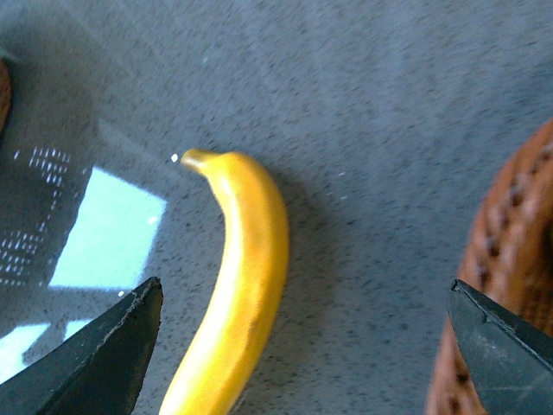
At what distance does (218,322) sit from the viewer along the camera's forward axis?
18.5cm

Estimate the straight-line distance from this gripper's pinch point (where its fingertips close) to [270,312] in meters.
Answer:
0.098

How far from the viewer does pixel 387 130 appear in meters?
0.228

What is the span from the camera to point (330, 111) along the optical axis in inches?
9.48

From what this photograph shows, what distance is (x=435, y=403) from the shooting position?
0.133 metres

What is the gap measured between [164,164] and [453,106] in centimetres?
20.6

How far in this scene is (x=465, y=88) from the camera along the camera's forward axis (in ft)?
0.727

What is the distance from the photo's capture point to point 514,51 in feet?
0.723

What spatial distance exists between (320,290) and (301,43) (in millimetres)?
182

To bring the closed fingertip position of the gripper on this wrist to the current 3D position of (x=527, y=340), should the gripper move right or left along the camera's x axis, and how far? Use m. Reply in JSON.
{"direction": "right", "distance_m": 0.046}

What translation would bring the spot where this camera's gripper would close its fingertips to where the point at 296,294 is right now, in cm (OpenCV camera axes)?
(0.5, 3.0, 11.7)

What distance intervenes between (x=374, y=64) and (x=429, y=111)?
0.053 m

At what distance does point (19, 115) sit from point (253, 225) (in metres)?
0.266

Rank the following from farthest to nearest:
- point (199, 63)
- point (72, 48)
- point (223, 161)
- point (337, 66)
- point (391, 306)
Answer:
point (72, 48), point (199, 63), point (337, 66), point (223, 161), point (391, 306)

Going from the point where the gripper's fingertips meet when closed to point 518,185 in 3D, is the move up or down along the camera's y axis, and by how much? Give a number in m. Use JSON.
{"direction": "up", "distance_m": 0.033}

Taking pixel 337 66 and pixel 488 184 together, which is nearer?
pixel 488 184

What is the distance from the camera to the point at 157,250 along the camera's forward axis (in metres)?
0.246

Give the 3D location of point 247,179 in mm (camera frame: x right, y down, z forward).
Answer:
(-18, -19, 209)

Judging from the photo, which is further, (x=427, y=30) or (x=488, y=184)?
(x=427, y=30)

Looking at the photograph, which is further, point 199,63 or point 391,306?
point 199,63

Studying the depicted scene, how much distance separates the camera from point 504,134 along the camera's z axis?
0.207 metres

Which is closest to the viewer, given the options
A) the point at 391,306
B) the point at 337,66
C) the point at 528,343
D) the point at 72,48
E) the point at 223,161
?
the point at 528,343

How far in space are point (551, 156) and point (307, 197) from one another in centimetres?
13.0

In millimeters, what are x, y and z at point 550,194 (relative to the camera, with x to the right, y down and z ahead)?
(111, -7, 138)

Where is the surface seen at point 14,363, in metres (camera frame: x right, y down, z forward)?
(-0.194, 0.112, 0.252)

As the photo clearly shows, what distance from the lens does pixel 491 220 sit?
0.468ft

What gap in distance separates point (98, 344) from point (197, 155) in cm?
18.5
